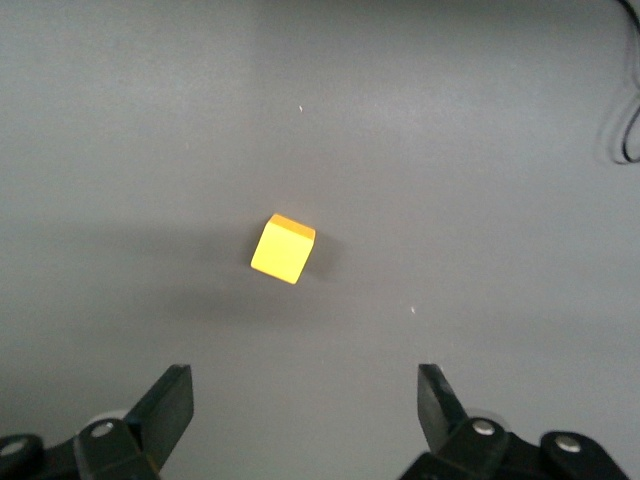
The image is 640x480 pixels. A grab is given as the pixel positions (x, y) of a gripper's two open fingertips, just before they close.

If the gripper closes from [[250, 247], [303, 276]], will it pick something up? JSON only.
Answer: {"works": true}

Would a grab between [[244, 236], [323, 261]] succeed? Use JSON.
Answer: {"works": true}

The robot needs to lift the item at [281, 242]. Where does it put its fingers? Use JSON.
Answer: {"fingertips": [[254, 233], [315, 259]]}

